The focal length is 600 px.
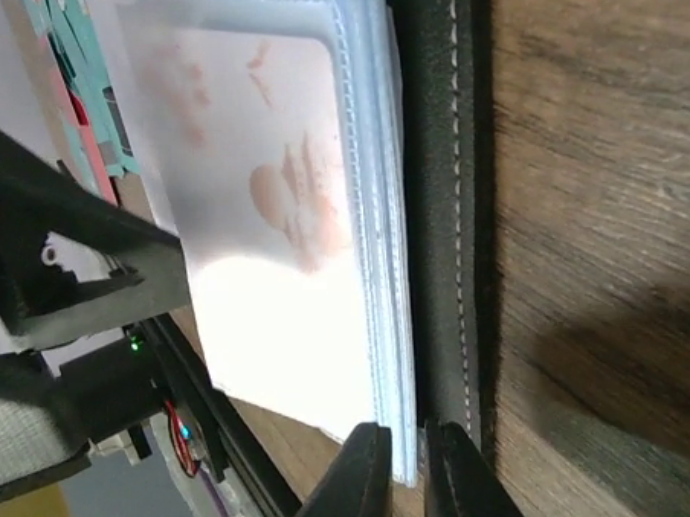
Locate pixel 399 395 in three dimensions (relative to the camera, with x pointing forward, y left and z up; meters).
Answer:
(0.109, -0.010, -0.025)

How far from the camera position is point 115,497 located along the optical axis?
3.798m

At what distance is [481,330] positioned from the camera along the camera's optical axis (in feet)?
0.311

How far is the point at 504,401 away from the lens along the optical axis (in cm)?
10.0

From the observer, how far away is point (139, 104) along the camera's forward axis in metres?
0.151

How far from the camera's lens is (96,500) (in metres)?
3.791

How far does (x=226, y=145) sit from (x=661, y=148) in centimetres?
8.3

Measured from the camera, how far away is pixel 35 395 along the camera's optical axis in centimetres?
10.8

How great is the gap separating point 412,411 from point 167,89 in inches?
3.38

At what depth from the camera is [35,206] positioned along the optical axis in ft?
0.498

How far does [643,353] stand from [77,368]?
42.5 cm

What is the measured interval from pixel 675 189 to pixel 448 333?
0.154ft

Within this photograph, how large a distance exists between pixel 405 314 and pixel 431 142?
30mm

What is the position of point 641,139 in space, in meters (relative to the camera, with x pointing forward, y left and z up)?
(0.059, -0.031, 0.012)

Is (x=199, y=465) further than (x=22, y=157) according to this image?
Yes

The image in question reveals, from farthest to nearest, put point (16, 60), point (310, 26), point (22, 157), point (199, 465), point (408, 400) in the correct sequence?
point (16, 60) > point (199, 465) > point (22, 157) > point (408, 400) > point (310, 26)

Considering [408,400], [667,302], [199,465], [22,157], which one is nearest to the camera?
[667,302]

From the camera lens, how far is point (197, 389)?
38.9 centimetres

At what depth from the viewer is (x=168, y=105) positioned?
135 millimetres

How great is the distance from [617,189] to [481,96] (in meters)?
0.021

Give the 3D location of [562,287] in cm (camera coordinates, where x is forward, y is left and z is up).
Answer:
(7.7, -2.9, -0.4)

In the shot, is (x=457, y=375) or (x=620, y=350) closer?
(x=620, y=350)

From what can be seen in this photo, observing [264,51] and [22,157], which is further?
[22,157]
